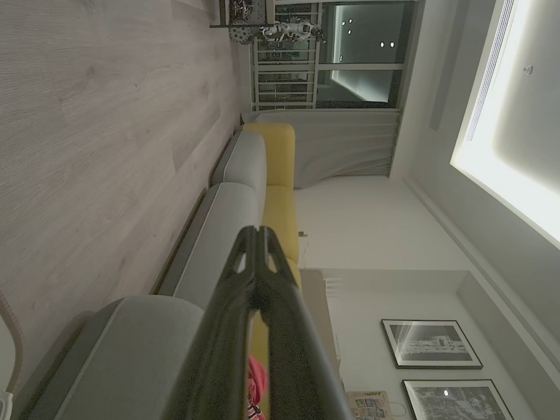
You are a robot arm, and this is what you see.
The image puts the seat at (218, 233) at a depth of 5 feet.
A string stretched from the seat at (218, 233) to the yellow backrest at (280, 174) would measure 6 feet.
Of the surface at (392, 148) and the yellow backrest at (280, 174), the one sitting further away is the surface at (392, 148).
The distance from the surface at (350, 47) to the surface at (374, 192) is 6 feet.
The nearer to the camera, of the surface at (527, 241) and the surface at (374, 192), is the surface at (527, 241).
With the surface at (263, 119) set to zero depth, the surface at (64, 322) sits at -10 feet.
